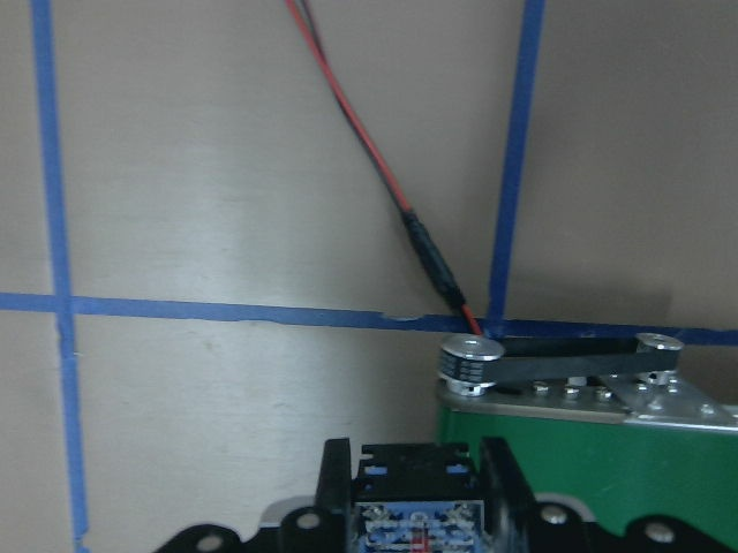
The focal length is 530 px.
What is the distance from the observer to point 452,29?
0.264 metres

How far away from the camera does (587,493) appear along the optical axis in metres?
0.246

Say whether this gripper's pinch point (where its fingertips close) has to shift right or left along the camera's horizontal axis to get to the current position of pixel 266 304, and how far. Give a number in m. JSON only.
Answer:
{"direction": "left", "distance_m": 0.071}

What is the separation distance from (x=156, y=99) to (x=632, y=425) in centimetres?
27.6

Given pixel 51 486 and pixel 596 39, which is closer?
pixel 596 39

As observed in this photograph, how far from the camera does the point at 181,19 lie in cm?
26.2

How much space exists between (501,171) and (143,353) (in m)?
0.222

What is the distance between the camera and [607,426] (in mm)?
237

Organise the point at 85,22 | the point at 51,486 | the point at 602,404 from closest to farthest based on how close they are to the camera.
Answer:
the point at 602,404 < the point at 85,22 < the point at 51,486

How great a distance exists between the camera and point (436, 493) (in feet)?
0.412

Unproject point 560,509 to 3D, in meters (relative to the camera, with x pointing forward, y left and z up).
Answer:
(0.110, -0.039, -0.048)

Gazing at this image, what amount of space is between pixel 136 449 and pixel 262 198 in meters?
0.169

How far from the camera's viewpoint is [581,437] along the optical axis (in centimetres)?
23.8

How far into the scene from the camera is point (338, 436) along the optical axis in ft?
1.038

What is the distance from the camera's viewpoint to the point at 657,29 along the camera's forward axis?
265 millimetres

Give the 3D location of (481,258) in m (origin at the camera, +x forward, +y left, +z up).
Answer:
(0.291, -0.059, 0.011)

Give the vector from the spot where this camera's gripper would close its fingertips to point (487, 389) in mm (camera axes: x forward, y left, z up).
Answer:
(82, -40, 7)

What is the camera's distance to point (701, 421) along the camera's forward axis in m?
0.239

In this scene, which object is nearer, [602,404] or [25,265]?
[602,404]

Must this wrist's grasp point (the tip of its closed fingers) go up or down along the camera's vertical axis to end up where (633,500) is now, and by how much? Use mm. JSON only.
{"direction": "down", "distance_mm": 46}

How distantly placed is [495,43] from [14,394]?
329mm

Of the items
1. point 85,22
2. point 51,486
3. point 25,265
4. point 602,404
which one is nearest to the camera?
point 602,404

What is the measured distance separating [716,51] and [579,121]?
7.5 centimetres

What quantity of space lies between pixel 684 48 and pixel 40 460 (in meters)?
0.423

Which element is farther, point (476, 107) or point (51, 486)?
point (51, 486)

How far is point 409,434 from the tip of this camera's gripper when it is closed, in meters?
0.160

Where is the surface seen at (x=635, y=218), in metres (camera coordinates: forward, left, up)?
(0.288, -0.142, 0.033)
